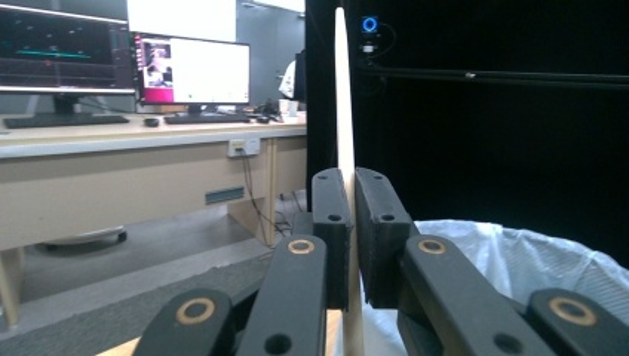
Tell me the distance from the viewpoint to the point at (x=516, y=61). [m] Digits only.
1.072
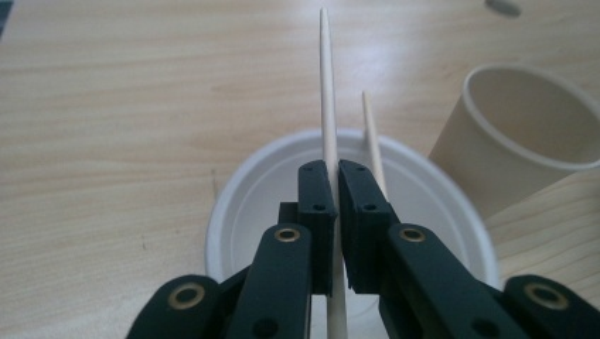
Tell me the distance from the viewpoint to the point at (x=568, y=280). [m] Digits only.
0.197
